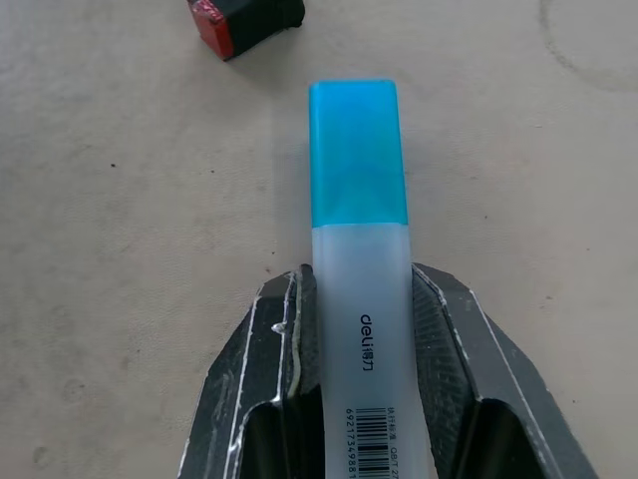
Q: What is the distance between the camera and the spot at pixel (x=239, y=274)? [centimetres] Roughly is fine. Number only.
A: 11
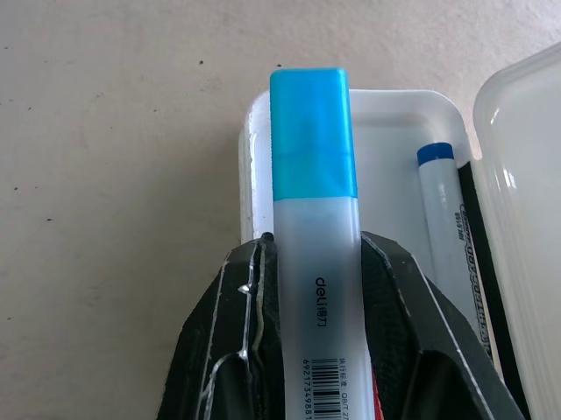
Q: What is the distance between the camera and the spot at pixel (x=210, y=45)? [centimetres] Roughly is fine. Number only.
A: 16
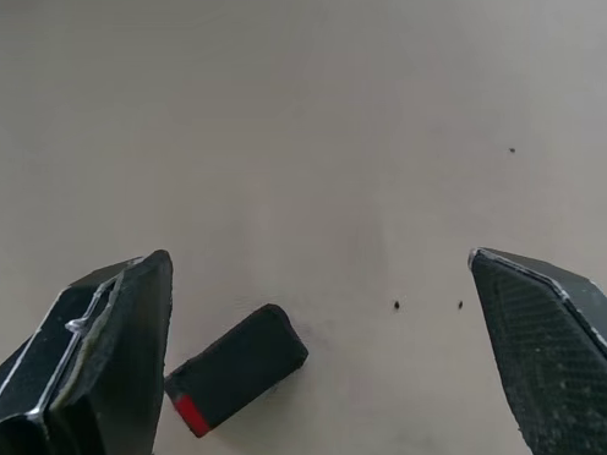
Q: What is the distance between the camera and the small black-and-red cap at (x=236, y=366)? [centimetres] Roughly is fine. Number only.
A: 11
